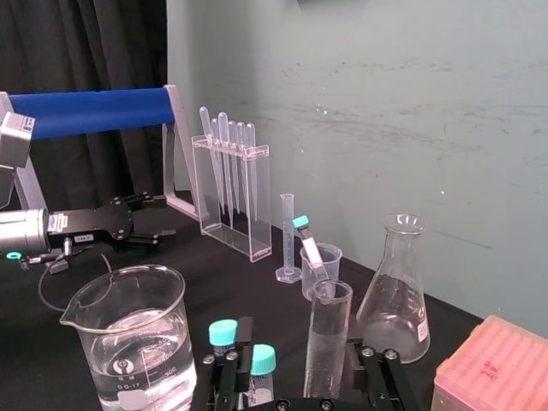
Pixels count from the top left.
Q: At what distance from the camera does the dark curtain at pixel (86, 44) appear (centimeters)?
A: roughly 92.4 centimeters
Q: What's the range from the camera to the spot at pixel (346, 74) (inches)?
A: roughly 30.2 inches
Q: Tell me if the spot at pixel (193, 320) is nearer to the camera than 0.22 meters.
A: no
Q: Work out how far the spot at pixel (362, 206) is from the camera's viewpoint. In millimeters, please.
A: roughly 831 millimeters
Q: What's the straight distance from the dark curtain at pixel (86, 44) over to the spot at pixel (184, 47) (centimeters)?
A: roughly 40.7 centimeters
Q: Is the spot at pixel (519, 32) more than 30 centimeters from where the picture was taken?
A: yes
